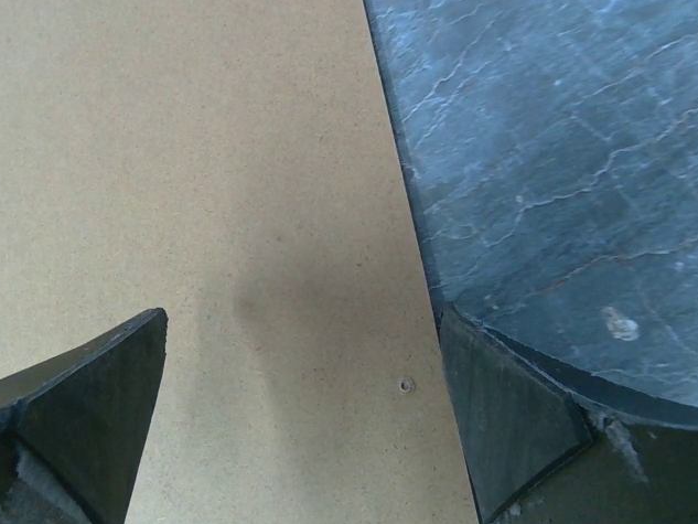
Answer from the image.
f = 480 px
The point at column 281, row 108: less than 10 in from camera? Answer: Yes
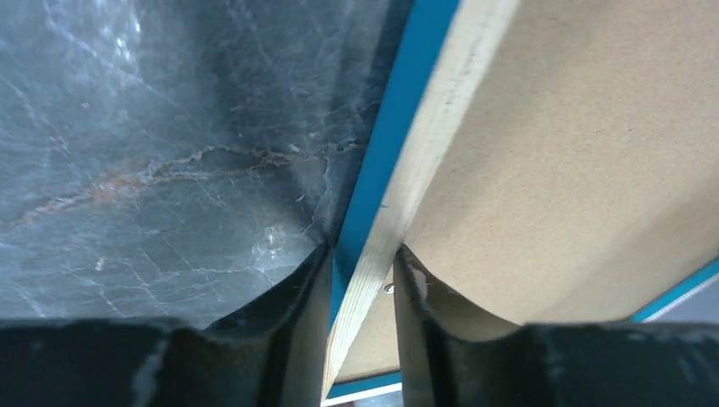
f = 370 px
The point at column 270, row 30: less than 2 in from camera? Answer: No
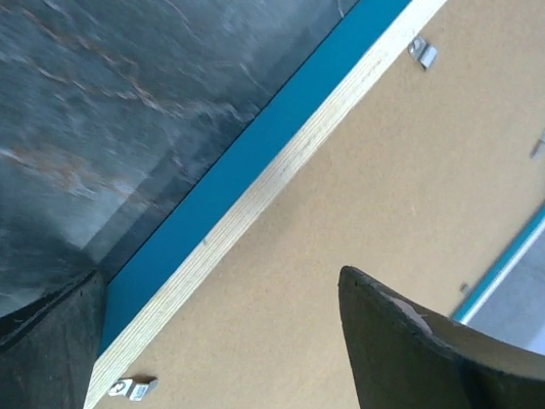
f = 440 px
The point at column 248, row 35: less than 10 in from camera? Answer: Yes
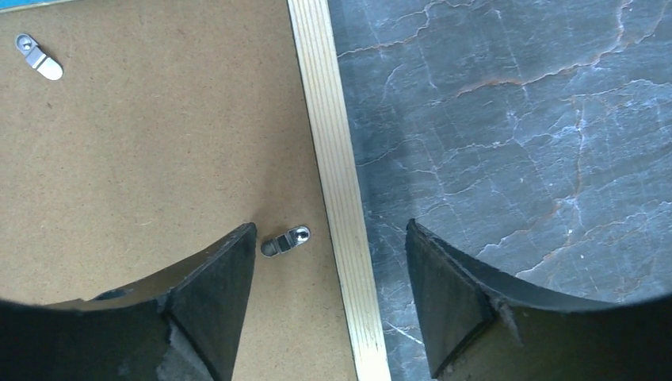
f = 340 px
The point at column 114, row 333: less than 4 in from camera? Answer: Yes
